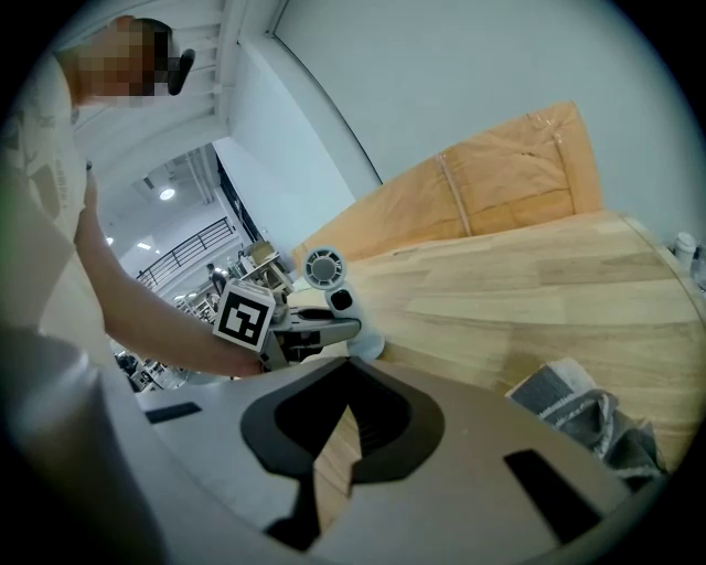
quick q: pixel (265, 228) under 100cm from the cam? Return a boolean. false
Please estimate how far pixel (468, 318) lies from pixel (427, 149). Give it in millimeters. roughly 727mm
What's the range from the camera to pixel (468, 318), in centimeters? roughly 21.5cm
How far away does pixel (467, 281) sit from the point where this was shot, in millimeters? roughly 284mm
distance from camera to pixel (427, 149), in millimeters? roughly 574mm
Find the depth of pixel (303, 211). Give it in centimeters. roughly 118.9cm
